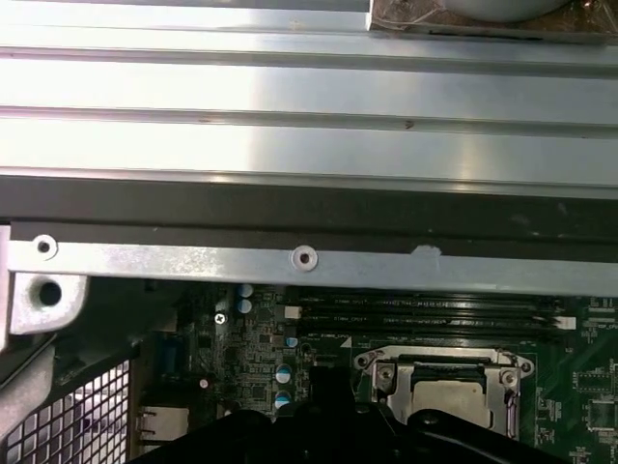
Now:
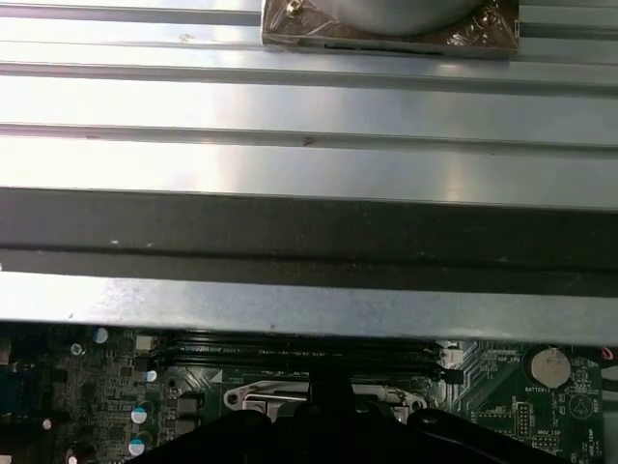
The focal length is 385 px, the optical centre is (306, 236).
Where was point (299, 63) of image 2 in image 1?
[404, 49]
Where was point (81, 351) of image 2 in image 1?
[224, 320]
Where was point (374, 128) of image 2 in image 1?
[475, 112]
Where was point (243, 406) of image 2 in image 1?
[373, 368]
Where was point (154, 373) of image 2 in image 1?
[294, 339]
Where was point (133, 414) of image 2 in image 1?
[278, 375]
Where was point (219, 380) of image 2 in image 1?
[349, 345]
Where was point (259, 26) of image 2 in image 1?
[367, 12]
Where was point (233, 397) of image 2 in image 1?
[362, 361]
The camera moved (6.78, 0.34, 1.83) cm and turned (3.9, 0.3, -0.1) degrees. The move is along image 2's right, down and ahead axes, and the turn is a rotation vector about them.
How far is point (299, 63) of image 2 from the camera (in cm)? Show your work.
In image 1: (404, 49)
Lens distortion: small
With the camera's turn undone = (404, 49) rotated by (-3.9, -0.3, 0.1) degrees = (399, 81)
Disparity in x = 399 - 299 = 100 px
Pixels from centre = 399 - 306 = 93 px
Depth = (focal length * move right - pixels from centre * move ahead) / disparity = (385 * 6.78 - 93 * 1.83) / 100 = (2610.3 - 170.19) / 100 = 2440.11 / 100 = 24.4 cm
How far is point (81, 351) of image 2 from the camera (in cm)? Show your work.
In image 1: (224, 320)
Lens distortion: small
With the camera's turn undone = (224, 320) rotated by (-3.9, -0.3, 0.1) degrees = (220, 348)
Disparity in x = 220 - 81 = 139 px
Pixels from centre = 220 - 306 = -86 px
Depth = (focal length * move right - pixels from centre * move ahead) / disparity = (385 * 6.78 - (-86) * 1.83) / 139 = (2610.3 - (-157.38)) / 139 = 2767.68 / 139 = 19.9 cm
